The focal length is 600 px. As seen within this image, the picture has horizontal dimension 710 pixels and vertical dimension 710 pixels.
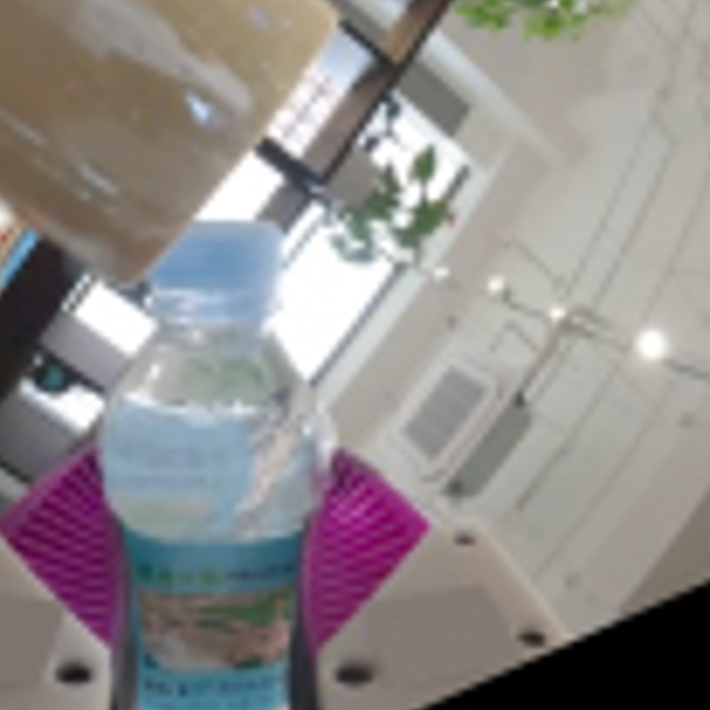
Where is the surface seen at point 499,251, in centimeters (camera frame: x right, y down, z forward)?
(164.3, -106.5, 657.3)

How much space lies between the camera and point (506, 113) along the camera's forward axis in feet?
20.19

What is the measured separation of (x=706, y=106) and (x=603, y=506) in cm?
354.7

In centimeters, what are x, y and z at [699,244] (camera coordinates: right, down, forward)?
(281.5, -63.3, 417.0)

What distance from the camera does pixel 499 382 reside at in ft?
12.26

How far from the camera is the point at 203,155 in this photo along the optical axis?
8.8 centimetres

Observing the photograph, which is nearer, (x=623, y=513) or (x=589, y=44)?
(x=623, y=513)

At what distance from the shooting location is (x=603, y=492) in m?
3.89

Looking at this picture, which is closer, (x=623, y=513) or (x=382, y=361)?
(x=623, y=513)

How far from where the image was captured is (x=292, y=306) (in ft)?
21.42

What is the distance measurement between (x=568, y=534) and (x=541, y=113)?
4.40 metres

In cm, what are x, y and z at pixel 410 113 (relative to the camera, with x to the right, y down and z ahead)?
(69.6, -262.5, 636.9)

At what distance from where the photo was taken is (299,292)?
6.51 meters

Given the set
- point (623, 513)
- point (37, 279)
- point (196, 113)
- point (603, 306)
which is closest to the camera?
point (196, 113)

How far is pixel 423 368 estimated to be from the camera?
660.2cm

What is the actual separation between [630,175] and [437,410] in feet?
10.13

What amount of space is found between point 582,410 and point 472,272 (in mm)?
2548

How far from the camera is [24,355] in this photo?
137.0 centimetres

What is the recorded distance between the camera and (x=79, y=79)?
0.253 ft

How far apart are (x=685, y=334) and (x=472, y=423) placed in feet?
5.93

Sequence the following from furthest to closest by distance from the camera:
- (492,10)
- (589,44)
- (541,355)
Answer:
(589,44) → (541,355) → (492,10)

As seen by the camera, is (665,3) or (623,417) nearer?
(623,417)

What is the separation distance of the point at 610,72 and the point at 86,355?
21.966ft
